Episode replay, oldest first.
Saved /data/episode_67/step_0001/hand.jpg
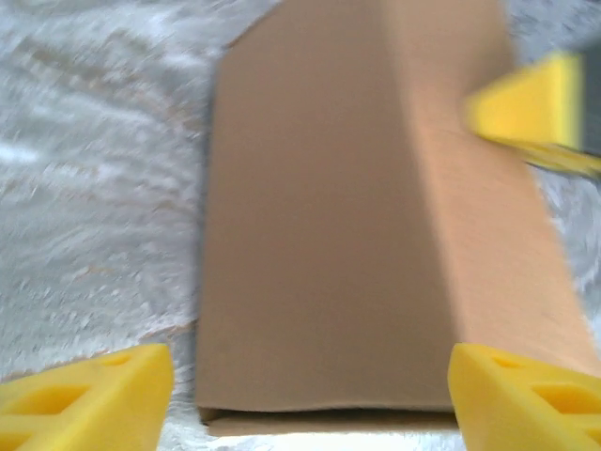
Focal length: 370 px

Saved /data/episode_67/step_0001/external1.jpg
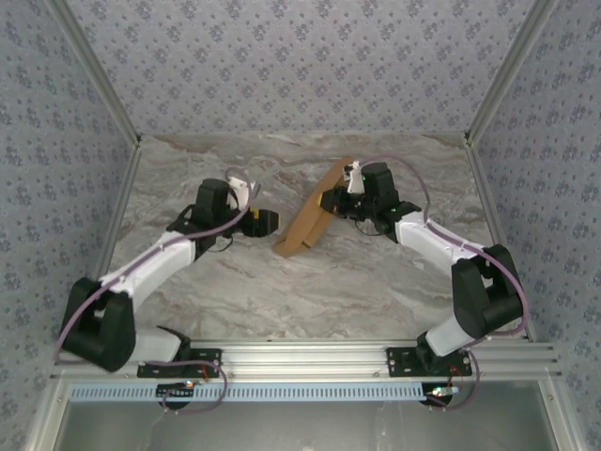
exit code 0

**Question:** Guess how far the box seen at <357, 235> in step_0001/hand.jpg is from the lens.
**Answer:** ~0.156 m.

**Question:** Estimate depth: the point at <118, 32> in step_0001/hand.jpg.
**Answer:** ~0.302 m.

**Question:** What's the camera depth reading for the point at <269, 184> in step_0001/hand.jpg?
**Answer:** ~0.206 m.

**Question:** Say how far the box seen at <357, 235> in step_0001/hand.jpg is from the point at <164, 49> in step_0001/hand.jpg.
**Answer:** ~0.266 m.

